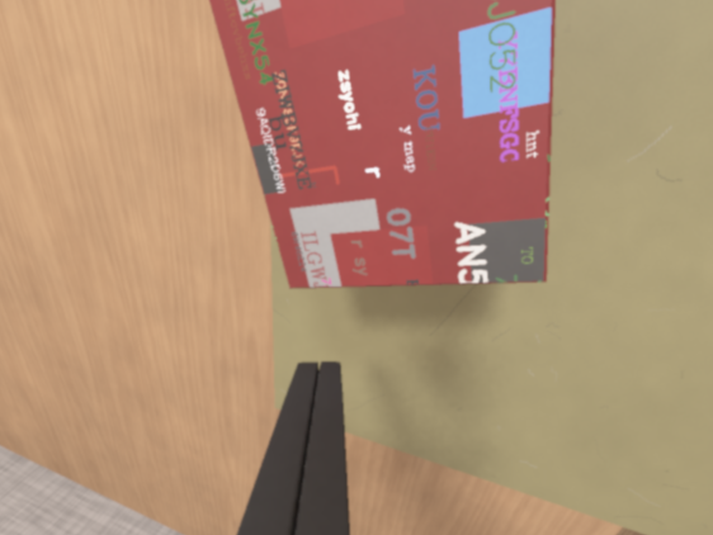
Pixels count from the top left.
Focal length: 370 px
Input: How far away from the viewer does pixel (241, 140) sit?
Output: Approximately 19.3 centimetres.
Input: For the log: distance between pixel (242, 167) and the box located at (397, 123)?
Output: Approximately 13.7 centimetres.
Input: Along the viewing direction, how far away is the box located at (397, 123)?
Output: Approximately 8.5 centimetres.
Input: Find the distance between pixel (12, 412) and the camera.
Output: Approximately 43.4 centimetres.
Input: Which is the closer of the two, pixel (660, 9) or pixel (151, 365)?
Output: Pixel (660, 9).
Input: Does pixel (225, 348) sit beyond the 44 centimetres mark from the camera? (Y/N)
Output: N.
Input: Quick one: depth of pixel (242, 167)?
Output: Approximately 20.0 centimetres.
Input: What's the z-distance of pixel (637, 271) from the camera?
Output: Approximately 16.0 centimetres.
